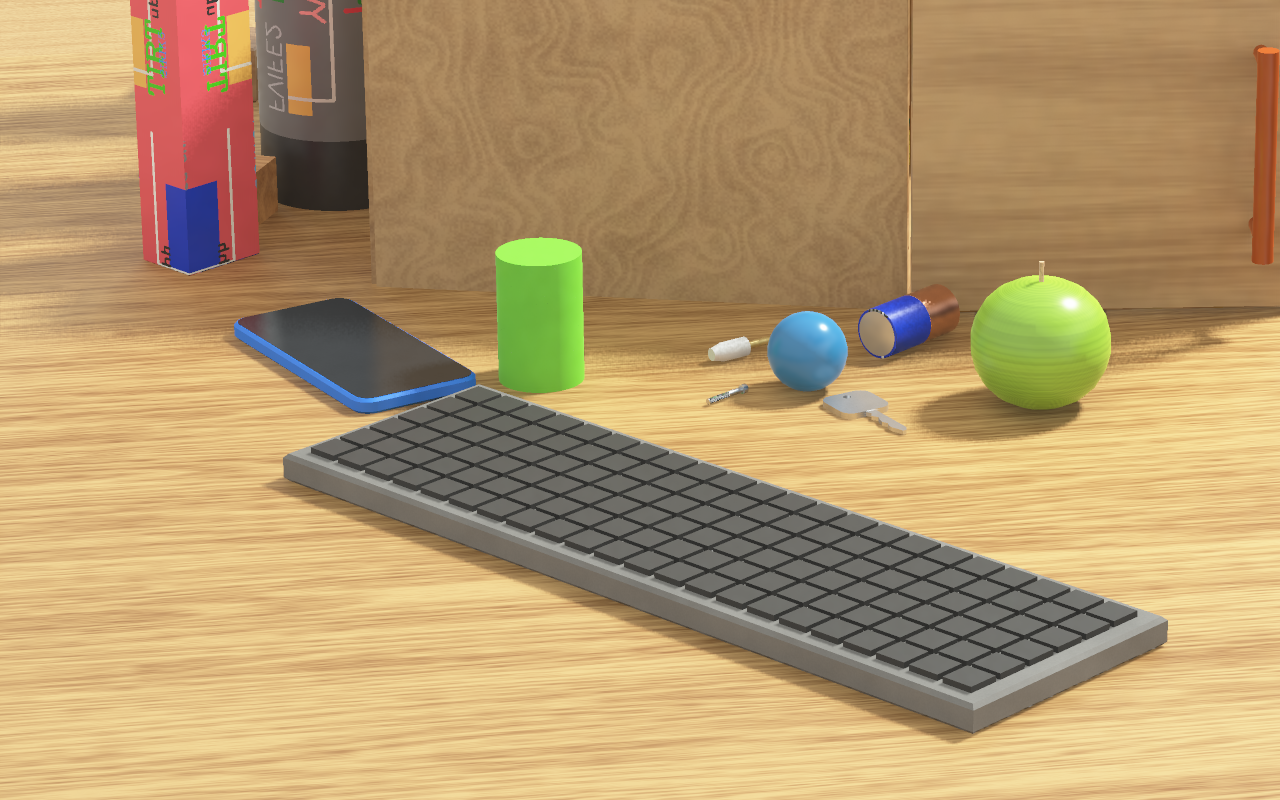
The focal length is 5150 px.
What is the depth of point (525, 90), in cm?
266.0
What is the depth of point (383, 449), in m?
2.446
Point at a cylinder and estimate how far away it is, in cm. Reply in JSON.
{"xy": [540, 315], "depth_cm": 254.7}
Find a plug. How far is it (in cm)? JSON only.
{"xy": [735, 348], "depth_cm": 259.7}
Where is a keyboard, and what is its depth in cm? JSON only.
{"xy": [732, 556], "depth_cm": 231.8}
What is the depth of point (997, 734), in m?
2.173
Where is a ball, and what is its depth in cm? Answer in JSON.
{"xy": [807, 351], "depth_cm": 253.4}
